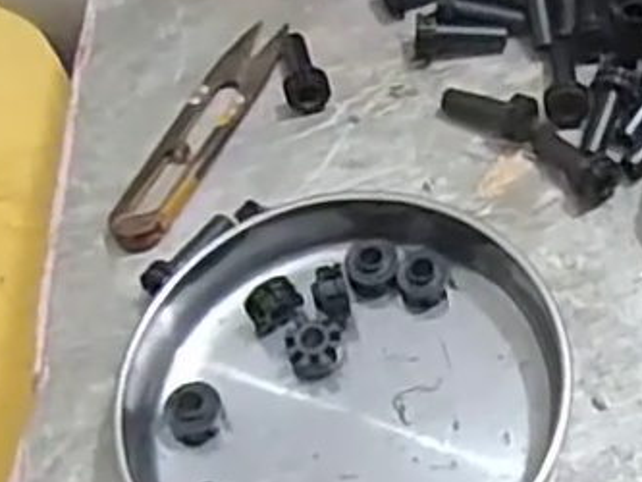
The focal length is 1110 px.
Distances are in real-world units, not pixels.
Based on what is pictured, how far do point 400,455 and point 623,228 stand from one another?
0.385ft

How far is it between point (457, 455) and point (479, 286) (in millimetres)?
64

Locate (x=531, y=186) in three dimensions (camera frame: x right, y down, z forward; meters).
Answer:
(0.080, -0.021, 0.418)

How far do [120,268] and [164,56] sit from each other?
4.27 inches

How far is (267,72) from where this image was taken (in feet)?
1.544

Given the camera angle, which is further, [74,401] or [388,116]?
[388,116]

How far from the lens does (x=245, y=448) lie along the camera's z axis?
37.8 centimetres

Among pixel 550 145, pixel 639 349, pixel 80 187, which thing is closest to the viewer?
pixel 639 349

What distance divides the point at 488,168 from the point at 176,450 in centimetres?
15.4

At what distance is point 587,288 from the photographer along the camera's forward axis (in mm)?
390

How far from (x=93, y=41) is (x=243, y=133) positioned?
9.6cm

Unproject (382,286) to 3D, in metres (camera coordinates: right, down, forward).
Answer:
(0.022, 0.016, 0.399)

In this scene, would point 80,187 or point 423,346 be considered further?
point 80,187

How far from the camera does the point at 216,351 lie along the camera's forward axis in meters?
0.401

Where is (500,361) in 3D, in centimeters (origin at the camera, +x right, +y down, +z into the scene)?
(6.1, 4.1, 37.9)

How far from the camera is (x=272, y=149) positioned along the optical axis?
0.450 meters

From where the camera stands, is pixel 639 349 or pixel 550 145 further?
pixel 550 145

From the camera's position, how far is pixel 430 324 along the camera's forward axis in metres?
0.396

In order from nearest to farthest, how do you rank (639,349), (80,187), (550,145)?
(639,349)
(550,145)
(80,187)

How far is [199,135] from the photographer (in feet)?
1.498

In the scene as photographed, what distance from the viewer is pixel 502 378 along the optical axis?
0.375m

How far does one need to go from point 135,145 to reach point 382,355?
5.61 inches

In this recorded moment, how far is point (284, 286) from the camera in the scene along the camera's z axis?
39.4cm
